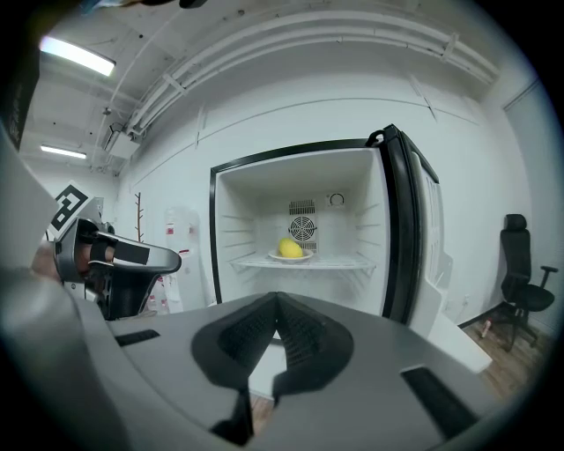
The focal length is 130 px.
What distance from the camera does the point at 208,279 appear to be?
3.945ft

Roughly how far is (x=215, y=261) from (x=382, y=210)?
1.260 feet

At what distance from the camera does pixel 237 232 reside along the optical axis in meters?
0.387

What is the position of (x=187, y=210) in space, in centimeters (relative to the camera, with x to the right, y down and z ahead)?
(-90.2, -15.7, 117.0)

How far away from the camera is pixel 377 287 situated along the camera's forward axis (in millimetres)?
220

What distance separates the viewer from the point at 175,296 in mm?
991

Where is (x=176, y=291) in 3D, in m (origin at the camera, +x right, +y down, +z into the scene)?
(-0.940, 0.605, 0.986)

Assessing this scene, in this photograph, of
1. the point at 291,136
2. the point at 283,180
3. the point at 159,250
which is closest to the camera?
the point at 159,250

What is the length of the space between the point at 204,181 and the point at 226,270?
1225mm

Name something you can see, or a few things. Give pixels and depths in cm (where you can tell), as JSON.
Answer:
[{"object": "round fan grille", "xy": [302, 230], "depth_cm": 44.5}, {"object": "small white plate", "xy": [291, 257], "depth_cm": 32.1}, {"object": "white wire shelf", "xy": [339, 263]}, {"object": "black office chair", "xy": [516, 265]}]

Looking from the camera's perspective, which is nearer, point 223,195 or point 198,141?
point 223,195

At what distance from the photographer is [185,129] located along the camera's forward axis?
141.8 centimetres

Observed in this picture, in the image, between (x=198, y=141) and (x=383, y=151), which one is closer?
(x=383, y=151)

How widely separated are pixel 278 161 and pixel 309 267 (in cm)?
23.9

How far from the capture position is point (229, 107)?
3.879ft

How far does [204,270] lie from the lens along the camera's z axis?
1213 millimetres

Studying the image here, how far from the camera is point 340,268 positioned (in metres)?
0.262

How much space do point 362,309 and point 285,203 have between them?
406 mm
